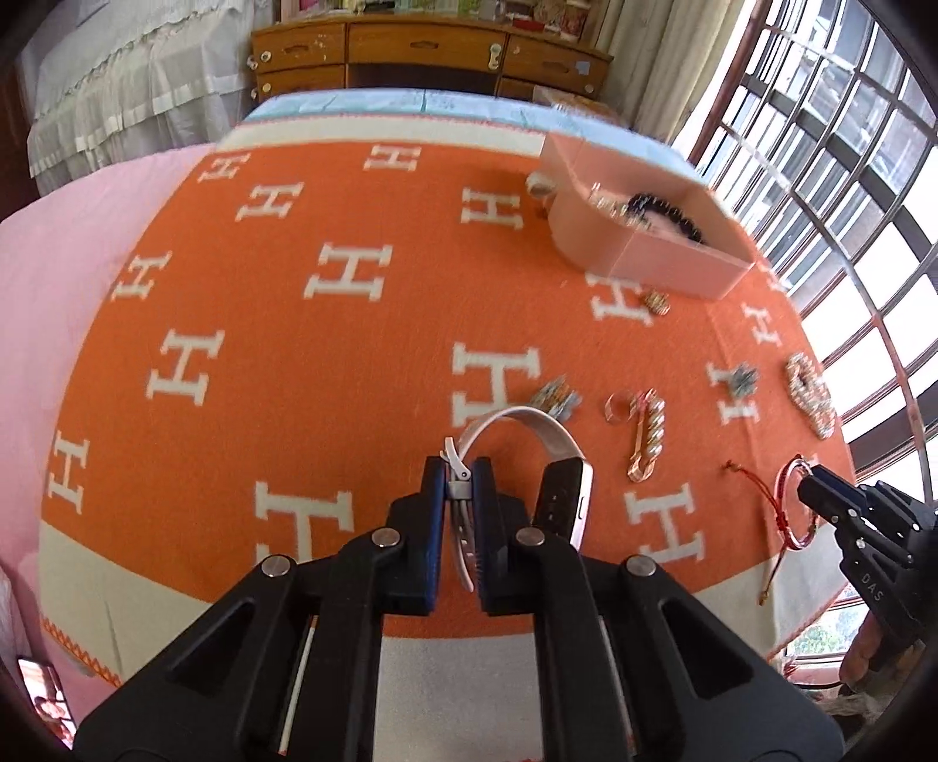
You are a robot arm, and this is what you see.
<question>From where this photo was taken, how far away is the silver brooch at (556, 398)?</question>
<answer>Looking through the camera, the silver brooch at (556, 398) is about 16.6 centimeters away.</answer>
